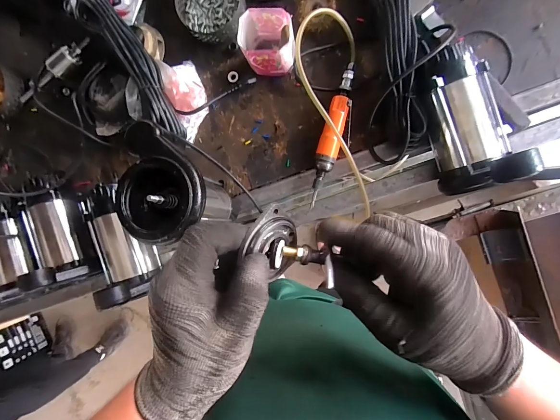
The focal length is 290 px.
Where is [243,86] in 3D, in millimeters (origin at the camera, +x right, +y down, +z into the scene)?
(-76, -257, 592)

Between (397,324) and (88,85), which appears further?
(88,85)

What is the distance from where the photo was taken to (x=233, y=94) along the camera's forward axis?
1.957 ft

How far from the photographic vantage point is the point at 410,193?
52.66 inches

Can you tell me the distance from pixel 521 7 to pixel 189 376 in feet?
2.469

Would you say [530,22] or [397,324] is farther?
[530,22]

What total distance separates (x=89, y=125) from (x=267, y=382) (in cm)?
59.4

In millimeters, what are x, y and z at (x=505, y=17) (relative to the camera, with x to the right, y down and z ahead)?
(405, -346, 512)

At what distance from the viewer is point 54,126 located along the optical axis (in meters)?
0.660

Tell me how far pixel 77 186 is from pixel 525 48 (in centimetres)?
93.7

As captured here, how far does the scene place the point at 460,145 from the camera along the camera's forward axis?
45.8 centimetres

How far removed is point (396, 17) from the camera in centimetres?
48.4

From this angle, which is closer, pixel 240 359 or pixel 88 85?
pixel 240 359

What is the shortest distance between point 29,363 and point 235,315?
73.60 inches

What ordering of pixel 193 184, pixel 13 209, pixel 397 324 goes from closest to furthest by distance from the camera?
pixel 397 324 < pixel 193 184 < pixel 13 209

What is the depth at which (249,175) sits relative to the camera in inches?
23.47

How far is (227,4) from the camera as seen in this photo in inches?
22.92

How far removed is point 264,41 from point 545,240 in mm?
1268

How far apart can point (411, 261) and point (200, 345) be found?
0.485ft

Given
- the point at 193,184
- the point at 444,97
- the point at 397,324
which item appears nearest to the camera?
the point at 397,324

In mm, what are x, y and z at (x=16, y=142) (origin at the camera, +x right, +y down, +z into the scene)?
(-632, -163, 683)

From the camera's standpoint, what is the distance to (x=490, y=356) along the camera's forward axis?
7.66 inches

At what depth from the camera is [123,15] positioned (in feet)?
1.926
